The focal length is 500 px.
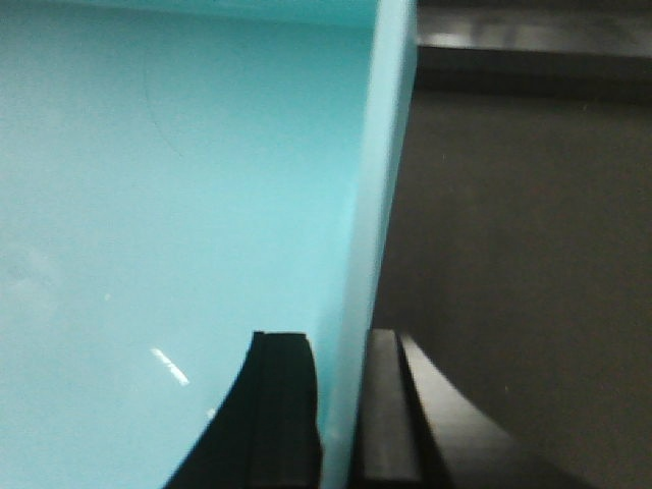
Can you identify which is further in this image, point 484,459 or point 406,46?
point 406,46

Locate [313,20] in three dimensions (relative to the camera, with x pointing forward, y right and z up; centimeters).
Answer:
(19.6, -0.4, 8.1)

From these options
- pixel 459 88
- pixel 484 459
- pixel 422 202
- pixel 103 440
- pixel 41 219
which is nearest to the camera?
pixel 484 459

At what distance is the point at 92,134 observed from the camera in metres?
0.207

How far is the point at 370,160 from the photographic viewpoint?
0.100 m

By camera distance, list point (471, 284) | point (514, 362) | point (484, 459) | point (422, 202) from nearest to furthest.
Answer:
point (484, 459), point (514, 362), point (471, 284), point (422, 202)

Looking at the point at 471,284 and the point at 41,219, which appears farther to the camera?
the point at 471,284

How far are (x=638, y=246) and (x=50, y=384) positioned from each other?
23.31 inches

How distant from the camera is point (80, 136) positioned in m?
0.207

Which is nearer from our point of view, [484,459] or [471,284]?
[484,459]

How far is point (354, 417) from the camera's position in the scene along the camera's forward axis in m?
0.088

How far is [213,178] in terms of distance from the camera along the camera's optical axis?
0.655ft

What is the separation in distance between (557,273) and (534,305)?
53mm

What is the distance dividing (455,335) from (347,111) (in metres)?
0.382

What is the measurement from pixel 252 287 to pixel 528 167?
573mm

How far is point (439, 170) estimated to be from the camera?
68.8 cm

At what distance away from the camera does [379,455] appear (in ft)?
0.261

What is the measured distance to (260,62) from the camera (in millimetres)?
202

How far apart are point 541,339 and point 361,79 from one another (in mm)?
407

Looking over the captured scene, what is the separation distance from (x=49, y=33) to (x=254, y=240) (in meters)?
0.125

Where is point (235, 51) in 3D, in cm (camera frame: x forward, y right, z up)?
(20.3, -3.6, 7.1)

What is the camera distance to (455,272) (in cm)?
57.3

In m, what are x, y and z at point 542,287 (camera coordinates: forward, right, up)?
(0.546, 0.235, -0.064)
